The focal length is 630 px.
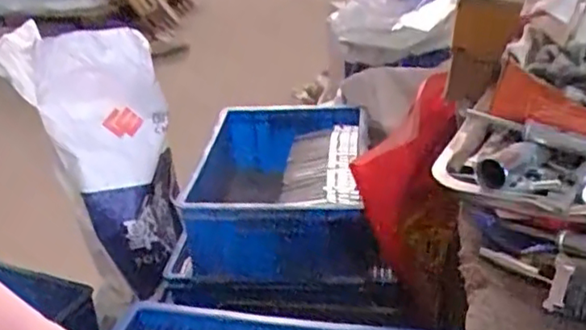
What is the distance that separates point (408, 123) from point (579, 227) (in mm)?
335

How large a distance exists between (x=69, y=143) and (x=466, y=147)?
27.11 inches

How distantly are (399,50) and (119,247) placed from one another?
78.4cm

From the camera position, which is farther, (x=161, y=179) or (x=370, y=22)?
(x=370, y=22)

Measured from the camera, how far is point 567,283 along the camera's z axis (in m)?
0.568

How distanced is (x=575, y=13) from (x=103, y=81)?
2.561 feet

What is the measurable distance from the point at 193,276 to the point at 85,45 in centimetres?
42.2

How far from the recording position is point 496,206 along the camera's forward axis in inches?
22.30

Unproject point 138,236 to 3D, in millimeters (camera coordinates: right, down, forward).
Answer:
(-271, 124, 1100)

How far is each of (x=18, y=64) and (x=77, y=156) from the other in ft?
0.640

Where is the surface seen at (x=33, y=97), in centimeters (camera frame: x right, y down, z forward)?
(-43.9, -11.5, 105.9)

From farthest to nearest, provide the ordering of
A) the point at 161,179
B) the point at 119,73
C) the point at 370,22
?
the point at 370,22 → the point at 161,179 → the point at 119,73

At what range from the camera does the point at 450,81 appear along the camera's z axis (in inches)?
38.88

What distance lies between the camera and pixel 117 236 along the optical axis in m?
1.101

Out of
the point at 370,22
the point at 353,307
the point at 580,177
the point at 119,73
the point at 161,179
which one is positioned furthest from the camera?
the point at 370,22

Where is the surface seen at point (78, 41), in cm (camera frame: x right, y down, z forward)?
(-35.0, -20.2, 102.3)

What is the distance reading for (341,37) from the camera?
1.453 meters

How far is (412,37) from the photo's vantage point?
4.466 feet

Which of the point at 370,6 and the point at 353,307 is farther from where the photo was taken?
the point at 370,6

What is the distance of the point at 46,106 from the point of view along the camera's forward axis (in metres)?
1.037

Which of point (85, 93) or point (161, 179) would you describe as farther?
point (161, 179)

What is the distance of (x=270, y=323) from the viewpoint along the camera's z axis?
0.733m

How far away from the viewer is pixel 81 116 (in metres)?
1.064
